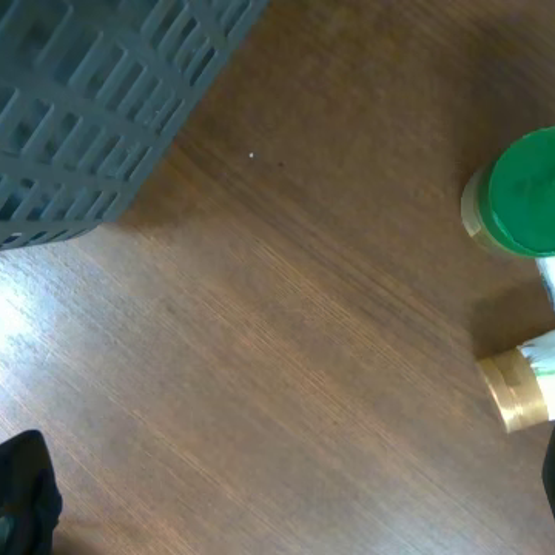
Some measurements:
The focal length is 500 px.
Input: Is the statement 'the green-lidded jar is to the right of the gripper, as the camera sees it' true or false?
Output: true
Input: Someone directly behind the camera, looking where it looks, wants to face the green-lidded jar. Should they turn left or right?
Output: right
